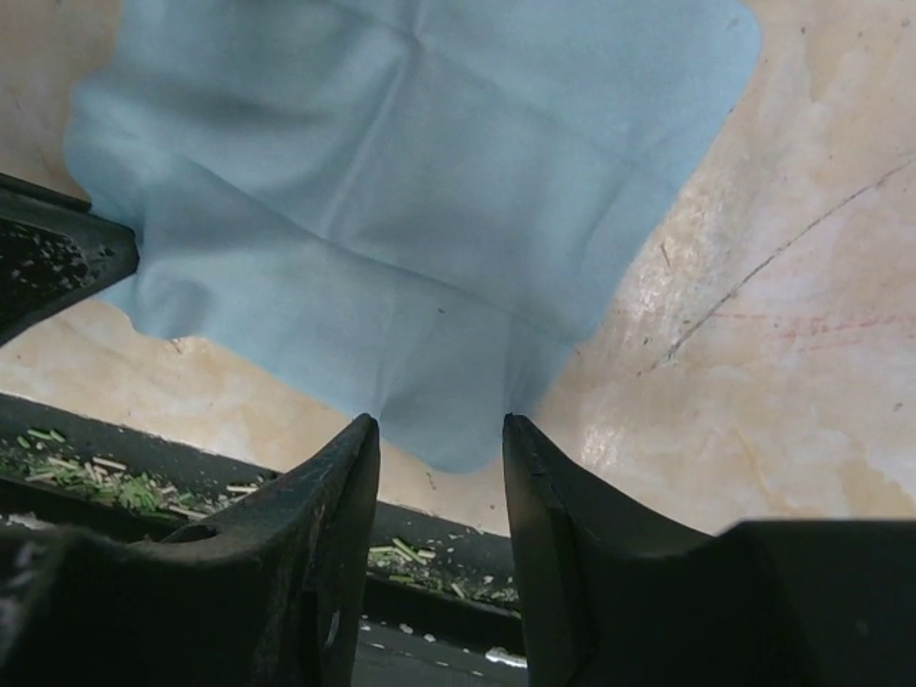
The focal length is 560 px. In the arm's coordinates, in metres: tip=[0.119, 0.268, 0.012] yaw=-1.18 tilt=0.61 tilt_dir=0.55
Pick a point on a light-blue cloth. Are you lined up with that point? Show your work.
Light-blue cloth: pixel (392, 199)
Going straight down, the gripper lands at: (445, 418)
Error right in the picture: about -0.013 m
Error up in the picture: about 0.057 m
Picture right, in the arm's axes = (cos(yaw), sin(yaw)) = (cos(-1.18), sin(-1.18)) = (0.381, -0.925)
Picture up, in the arm's axes = (-sin(yaw), cos(yaw)) = (0.925, 0.381)
Move = error right * picture right + error up * picture up = -0.013 * (0.381, -0.925) + 0.057 * (0.925, 0.381) = (0.048, 0.034) m
Target = tip + move = (0.119, 0.268) + (0.048, 0.034) = (0.167, 0.302) m
Distance to move = sqrt(0.048^2 + 0.034^2) = 0.059 m
Lined up (within 0.02 m)? 0.059 >= 0.02, so no
